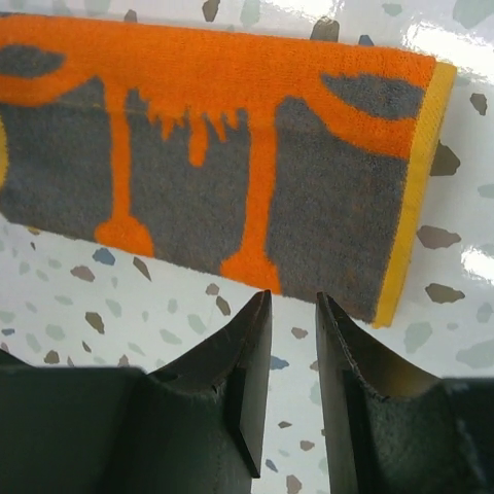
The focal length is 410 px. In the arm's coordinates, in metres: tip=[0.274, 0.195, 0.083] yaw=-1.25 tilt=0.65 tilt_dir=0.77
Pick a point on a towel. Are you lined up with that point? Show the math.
Towel: pixel (261, 162)
Where the gripper would land, going straight down: (329, 256)
Error right in the image: about -0.037 m
Error up in the image: about 0.045 m
Image right, in the arm's axes = (cos(yaw), sin(yaw)) = (cos(-1.25), sin(-1.25)) = (0.315, -0.949)
Image up, in the arm's axes = (-sin(yaw), cos(yaw)) = (0.949, 0.315)
Move = error right * image right + error up * image up = -0.037 * (0.315, -0.949) + 0.045 * (0.949, 0.315) = (0.031, 0.049) m
New position = tip + move = (0.274, 0.195) + (0.031, 0.049) = (0.305, 0.244) m
Length of the move = sqrt(0.031^2 + 0.049^2) = 0.058 m
Lined up (within 0.02 m)? 0.058 >= 0.02, so no
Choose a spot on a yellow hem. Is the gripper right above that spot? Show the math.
Yellow hem: pixel (428, 124)
Where the gripper would land, going straight down: (329, 256)
Error right in the image: about 0.041 m
Error up in the image: about 0.063 m
Image right, in the arm's axes = (cos(yaw), sin(yaw)) = (cos(-1.25), sin(-1.25)) = (0.315, -0.949)
Image up, in the arm's axes = (-sin(yaw), cos(yaw)) = (0.949, 0.315)
Move = error right * image right + error up * image up = 0.041 * (0.315, -0.949) + 0.063 * (0.949, 0.315) = (0.073, -0.019) m
New position = tip + move = (0.274, 0.195) + (0.073, -0.019) = (0.347, 0.176) m
Length of the move = sqrt(0.073^2 + (-0.019)^2) = 0.075 m
Lined up (within 0.02 m)? 0.075 >= 0.02, so no
